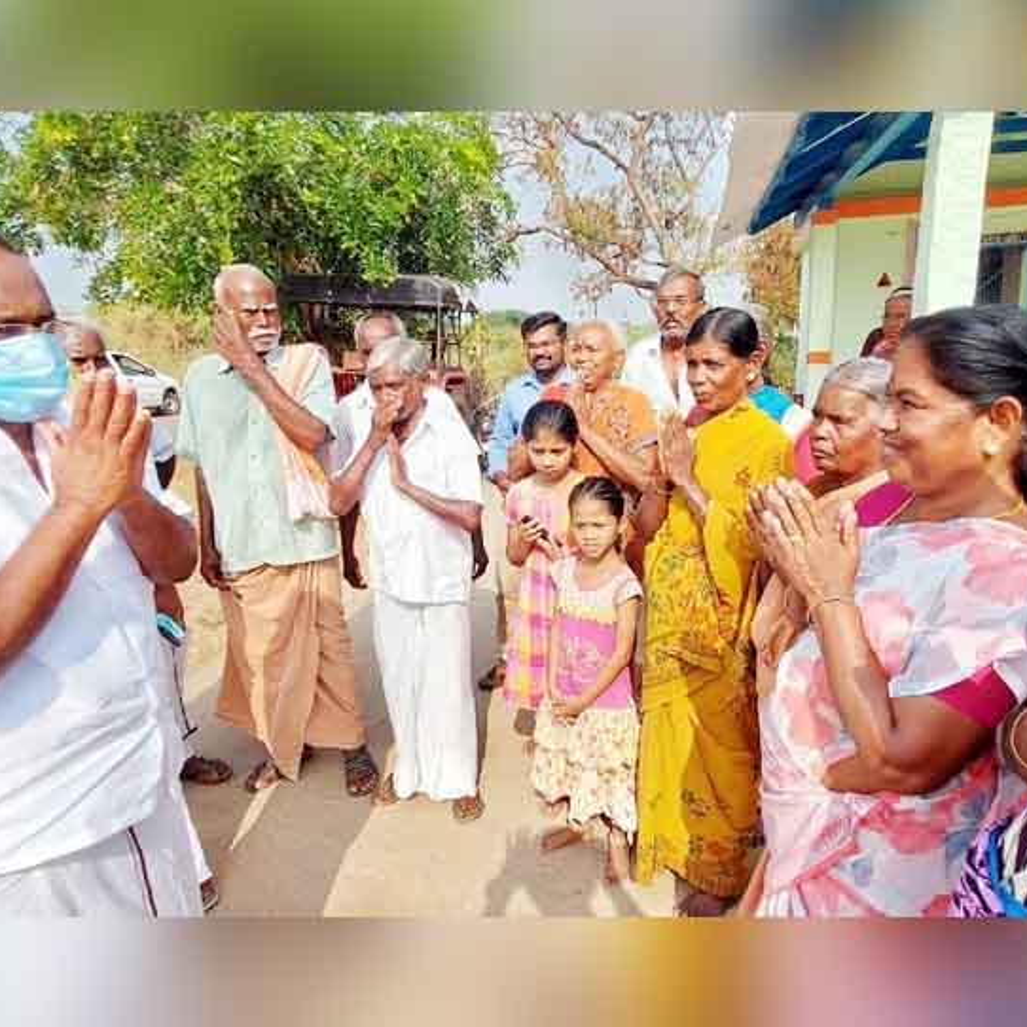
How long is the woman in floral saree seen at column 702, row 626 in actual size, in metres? 1.34 m.
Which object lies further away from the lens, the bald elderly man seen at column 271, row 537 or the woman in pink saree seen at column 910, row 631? The bald elderly man.
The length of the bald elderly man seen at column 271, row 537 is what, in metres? 1.42 m.
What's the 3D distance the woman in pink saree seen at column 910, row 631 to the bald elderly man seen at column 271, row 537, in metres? 1.86 m.
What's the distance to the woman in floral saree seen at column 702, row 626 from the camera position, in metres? 1.97 m.
